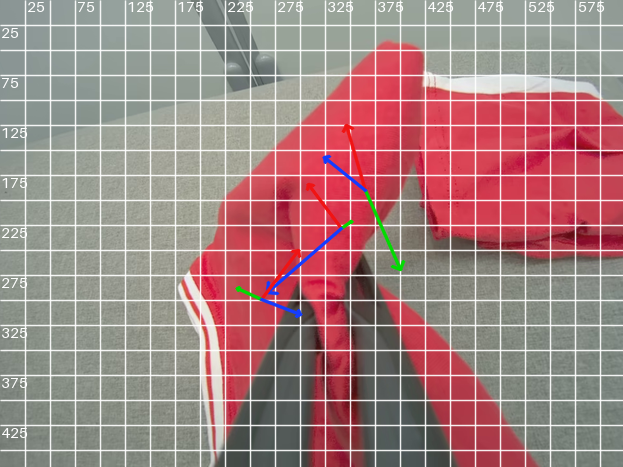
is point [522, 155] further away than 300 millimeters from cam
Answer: No.
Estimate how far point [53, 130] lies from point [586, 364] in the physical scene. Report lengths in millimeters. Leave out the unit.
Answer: 1018
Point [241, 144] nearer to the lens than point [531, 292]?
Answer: No.
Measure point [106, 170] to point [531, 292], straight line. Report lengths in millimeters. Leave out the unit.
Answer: 418
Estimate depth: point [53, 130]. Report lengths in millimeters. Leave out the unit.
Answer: 760
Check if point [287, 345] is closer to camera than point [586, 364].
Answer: Yes.
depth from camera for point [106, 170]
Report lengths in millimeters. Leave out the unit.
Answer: 359
